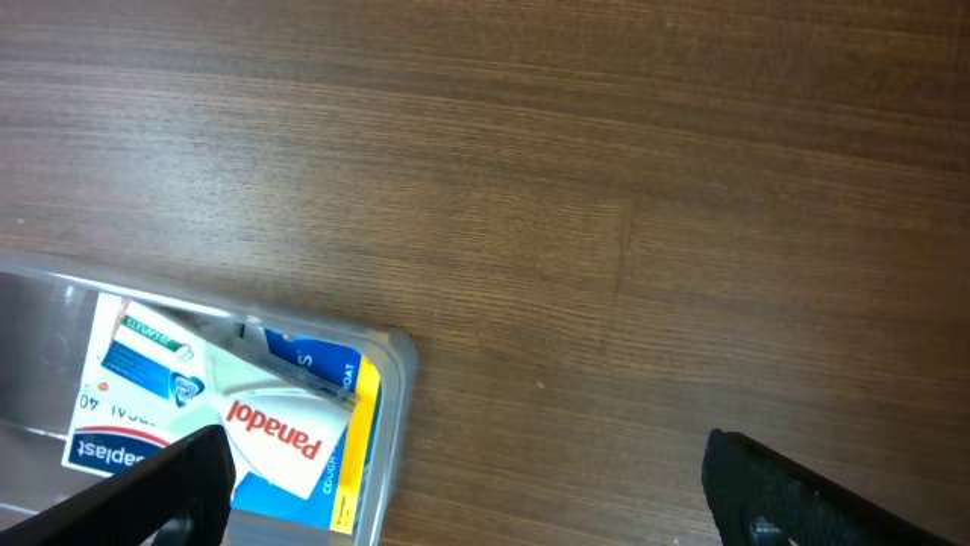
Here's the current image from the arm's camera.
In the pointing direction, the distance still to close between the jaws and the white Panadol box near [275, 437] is 4.3 inches.
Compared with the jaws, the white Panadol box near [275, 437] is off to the left.
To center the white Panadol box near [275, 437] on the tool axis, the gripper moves 3.9 inches left and 3.9 inches down.
